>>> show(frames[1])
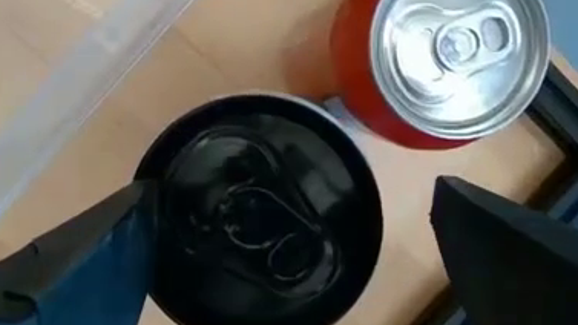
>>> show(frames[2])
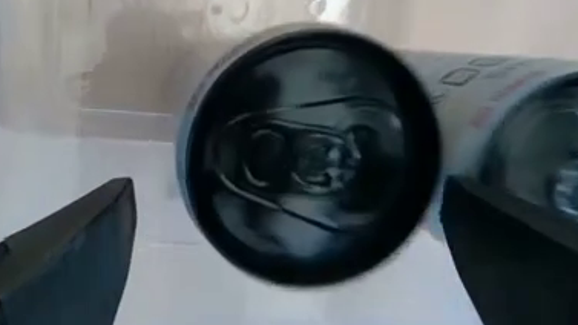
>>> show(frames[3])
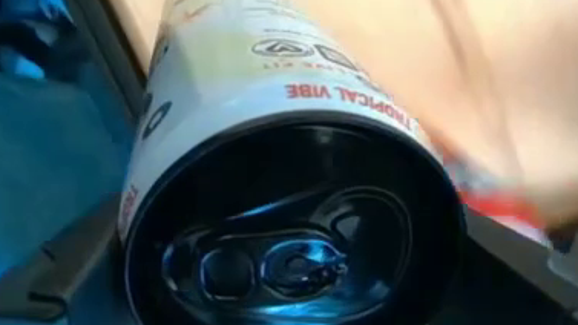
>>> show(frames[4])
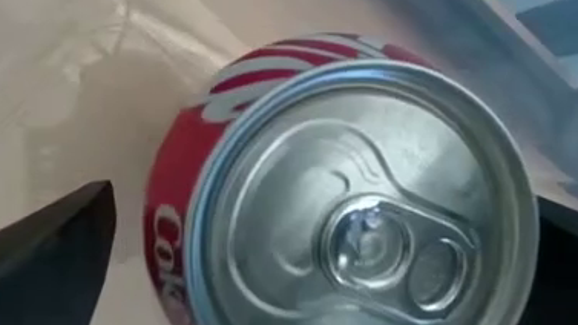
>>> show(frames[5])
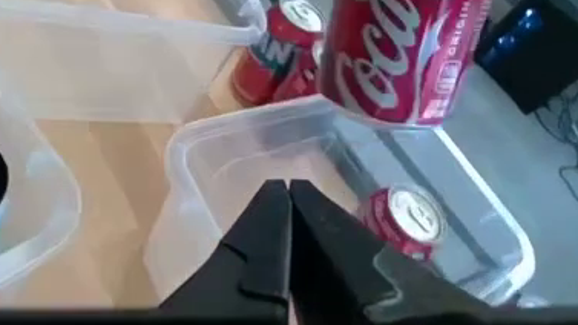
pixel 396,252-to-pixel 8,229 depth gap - 165 mm.
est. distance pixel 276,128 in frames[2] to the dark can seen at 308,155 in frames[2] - 9 mm.
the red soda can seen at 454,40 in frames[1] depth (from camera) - 142 mm.
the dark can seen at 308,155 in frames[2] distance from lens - 104 mm.
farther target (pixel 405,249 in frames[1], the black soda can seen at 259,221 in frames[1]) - Pixel 405,249 in frames[1].
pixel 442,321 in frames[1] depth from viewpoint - 282 mm.
